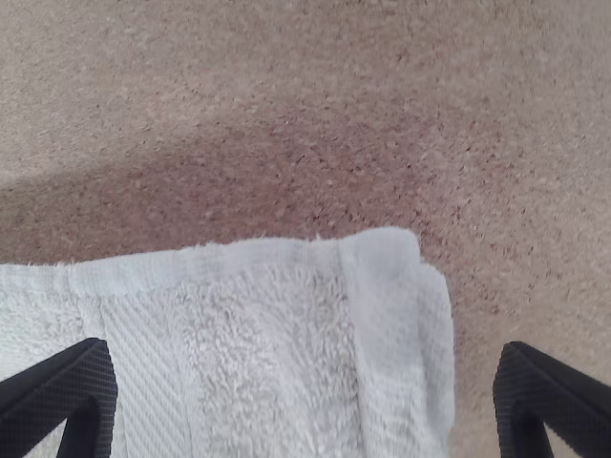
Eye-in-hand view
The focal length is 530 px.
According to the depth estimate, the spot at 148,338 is 139 mm from the camera.
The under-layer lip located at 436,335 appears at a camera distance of 140 mm.
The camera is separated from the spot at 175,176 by 140 mm.
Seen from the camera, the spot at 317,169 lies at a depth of 138 mm.
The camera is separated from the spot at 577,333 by 140 mm.
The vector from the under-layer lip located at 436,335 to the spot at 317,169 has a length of 56 mm.
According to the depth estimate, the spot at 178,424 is 140 mm from the camera.
